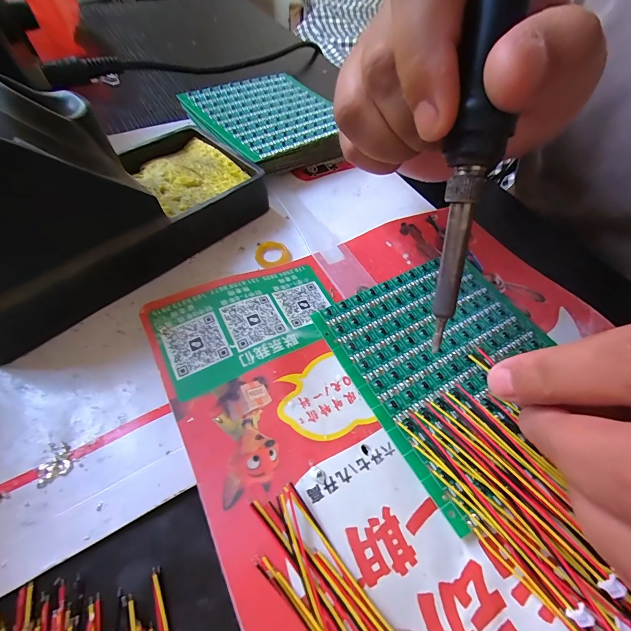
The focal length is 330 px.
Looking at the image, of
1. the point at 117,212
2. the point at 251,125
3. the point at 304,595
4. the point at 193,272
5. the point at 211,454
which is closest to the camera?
the point at 304,595

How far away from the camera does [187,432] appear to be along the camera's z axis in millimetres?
126

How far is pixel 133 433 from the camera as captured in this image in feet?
0.412

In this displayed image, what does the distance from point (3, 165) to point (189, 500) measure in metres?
0.130

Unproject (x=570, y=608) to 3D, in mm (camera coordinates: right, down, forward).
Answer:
(74, 85, 97)

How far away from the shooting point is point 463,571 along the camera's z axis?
0.108 meters

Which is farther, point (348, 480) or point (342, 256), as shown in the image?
point (342, 256)

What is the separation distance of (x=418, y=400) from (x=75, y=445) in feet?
0.433

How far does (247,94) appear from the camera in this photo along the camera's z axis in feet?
0.814

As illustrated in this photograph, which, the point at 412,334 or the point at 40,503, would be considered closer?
the point at 40,503

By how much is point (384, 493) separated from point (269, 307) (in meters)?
0.089

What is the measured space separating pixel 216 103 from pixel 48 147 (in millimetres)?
152

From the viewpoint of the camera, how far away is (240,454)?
0.402 ft

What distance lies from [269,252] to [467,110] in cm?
11.2

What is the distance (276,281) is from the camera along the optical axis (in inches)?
6.63

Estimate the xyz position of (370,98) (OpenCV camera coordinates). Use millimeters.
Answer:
(20, -80, 122)

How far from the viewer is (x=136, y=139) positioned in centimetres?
24.8

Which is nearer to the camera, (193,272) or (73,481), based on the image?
(73,481)

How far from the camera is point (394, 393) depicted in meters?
0.139

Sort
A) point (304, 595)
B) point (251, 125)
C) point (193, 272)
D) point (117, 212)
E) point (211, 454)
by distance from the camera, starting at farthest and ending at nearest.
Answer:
point (251, 125) > point (193, 272) > point (117, 212) > point (211, 454) > point (304, 595)

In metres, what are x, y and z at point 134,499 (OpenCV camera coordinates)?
(-0.062, 0.063, 0.114)

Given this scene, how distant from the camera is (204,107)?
0.765ft

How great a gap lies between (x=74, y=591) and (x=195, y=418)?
0.058 meters
